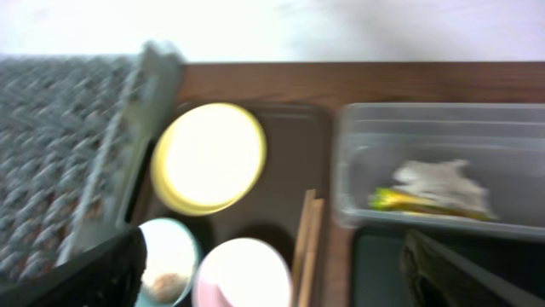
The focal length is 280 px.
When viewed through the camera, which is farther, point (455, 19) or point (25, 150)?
point (25, 150)

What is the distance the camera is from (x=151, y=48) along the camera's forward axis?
465mm

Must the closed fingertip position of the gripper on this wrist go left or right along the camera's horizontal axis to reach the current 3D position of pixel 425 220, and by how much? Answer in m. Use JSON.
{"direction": "right", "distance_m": 0.181}

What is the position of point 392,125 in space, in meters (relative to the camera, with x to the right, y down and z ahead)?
(0.164, -0.035, 0.366)

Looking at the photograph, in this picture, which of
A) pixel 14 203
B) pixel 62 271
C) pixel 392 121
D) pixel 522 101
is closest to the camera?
pixel 62 271

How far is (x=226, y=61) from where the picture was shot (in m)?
0.524

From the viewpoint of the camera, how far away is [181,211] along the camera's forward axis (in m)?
0.421

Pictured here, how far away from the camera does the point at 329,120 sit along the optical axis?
43.7 centimetres

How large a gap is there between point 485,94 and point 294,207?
329mm

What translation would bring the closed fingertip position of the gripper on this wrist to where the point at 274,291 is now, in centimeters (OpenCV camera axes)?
(0.6, 14.4, 26.0)

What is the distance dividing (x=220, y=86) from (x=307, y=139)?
198mm

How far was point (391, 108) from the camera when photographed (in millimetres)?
326

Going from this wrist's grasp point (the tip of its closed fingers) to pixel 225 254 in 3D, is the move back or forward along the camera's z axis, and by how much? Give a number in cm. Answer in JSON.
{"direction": "forward", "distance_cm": 27.8}

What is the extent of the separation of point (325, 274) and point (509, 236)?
211 millimetres

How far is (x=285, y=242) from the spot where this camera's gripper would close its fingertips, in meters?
0.306

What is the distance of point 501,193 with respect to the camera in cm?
35.5

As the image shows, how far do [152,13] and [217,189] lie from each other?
0.988 ft

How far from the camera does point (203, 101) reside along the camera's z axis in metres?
0.508

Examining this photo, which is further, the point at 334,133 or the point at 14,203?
the point at 14,203

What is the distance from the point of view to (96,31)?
50.4cm

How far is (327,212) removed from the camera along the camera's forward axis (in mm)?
388

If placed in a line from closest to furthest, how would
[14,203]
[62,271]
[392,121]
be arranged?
[62,271] < [392,121] < [14,203]

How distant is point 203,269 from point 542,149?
1.556 ft

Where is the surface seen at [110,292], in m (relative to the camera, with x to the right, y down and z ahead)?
(-0.044, 0.039, 0.076)

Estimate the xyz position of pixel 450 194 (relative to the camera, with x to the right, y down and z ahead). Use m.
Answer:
(0.227, 0.052, 0.343)

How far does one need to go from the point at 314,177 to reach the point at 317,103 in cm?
12.7

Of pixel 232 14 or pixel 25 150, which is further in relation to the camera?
pixel 25 150
